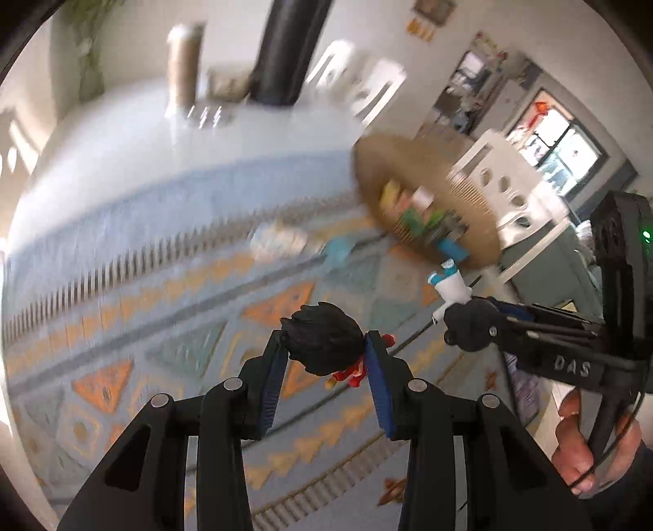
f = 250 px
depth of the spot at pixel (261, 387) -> 0.078m
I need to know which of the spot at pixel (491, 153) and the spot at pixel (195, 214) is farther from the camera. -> the spot at pixel (491, 153)
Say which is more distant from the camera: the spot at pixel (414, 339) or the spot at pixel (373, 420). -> the spot at pixel (414, 339)
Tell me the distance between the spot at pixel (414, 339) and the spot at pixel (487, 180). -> 0.617m
